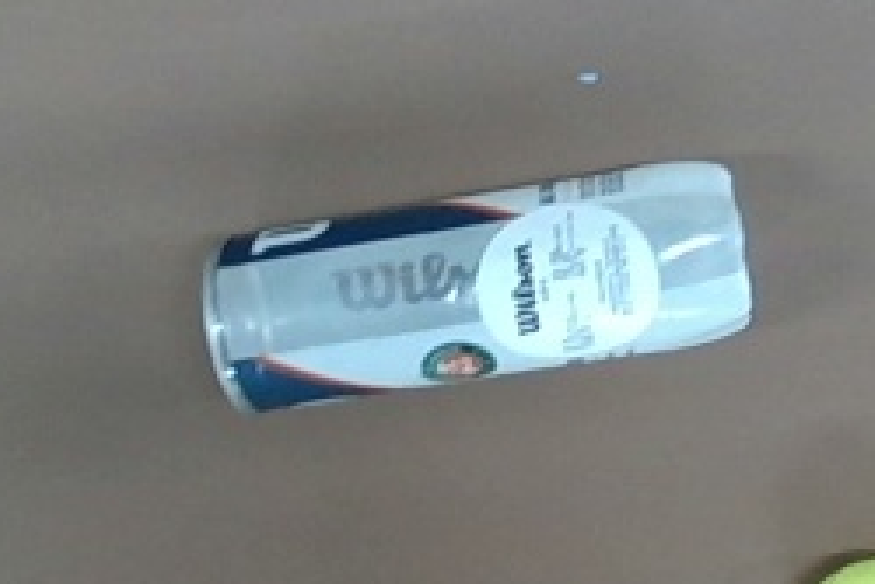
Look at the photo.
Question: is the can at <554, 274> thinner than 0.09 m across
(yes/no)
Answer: yes

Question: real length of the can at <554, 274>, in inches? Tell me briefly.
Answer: Measured along its longest side, the can at <554, 274> is about 8.3 in.

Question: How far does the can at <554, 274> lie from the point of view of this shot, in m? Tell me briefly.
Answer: The z-distance from the camera to the can at <554, 274> is 0.518 m.

